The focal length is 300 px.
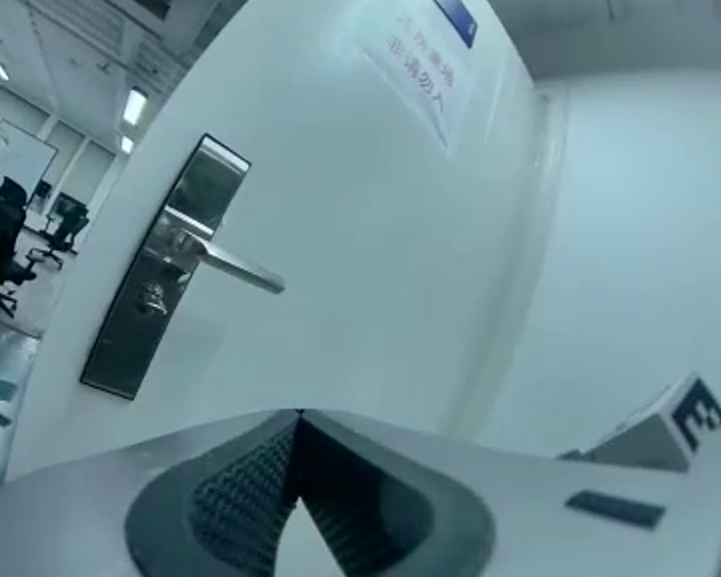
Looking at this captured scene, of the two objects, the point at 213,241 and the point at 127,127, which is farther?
the point at 127,127

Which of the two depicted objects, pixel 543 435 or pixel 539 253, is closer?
pixel 543 435

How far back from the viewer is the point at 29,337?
53.65 inches

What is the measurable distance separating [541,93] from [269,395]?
52.15 inches

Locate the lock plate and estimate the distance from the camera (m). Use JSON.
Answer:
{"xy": [167, 271], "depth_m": 0.299}

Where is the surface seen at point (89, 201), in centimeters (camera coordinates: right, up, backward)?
(-382.1, 120.3, -310.2)

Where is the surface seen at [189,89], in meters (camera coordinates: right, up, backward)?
(-0.195, 0.238, -0.274)

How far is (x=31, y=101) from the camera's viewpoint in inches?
89.61

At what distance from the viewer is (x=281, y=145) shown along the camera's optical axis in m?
0.366

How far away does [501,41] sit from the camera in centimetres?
71.8

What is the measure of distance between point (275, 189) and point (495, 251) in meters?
0.619

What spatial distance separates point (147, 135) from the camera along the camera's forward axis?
256 mm

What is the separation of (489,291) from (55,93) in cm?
555.7

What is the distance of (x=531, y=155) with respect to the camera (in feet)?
2.901

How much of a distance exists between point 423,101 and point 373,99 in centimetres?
13.5

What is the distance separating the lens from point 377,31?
0.432 metres

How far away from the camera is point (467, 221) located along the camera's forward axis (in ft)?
2.211

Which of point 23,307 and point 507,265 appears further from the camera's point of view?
point 23,307
